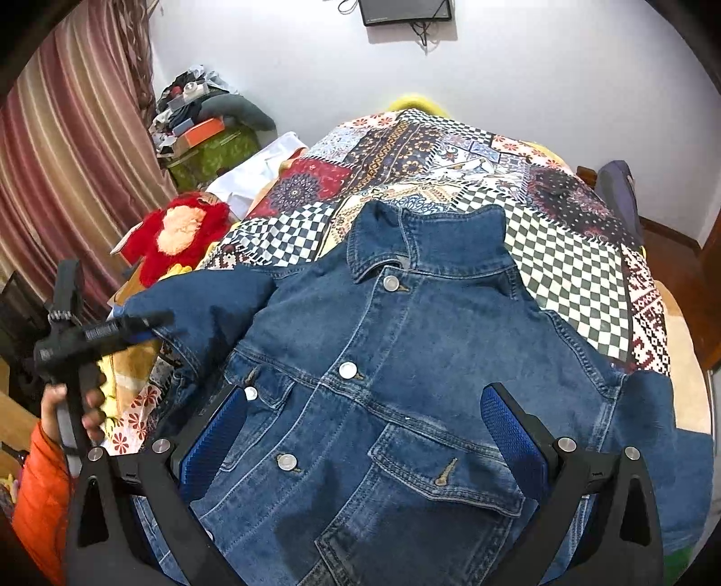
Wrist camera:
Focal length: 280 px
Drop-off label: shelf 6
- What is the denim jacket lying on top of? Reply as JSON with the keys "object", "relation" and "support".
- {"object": "denim jacket", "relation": "on", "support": "patchwork quilt"}
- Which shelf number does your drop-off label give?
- Shelf 6
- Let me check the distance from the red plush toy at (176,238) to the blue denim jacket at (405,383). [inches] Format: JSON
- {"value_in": 23.8}
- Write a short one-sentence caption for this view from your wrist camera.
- A gripper hovers over a garment spread out on a bed in a cluttered bedroom.
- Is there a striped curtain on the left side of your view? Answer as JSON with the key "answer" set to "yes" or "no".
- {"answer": "yes"}
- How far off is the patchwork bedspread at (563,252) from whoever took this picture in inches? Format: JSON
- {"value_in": 11.8}
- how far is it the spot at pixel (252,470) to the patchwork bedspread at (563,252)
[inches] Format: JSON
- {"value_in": 17.1}
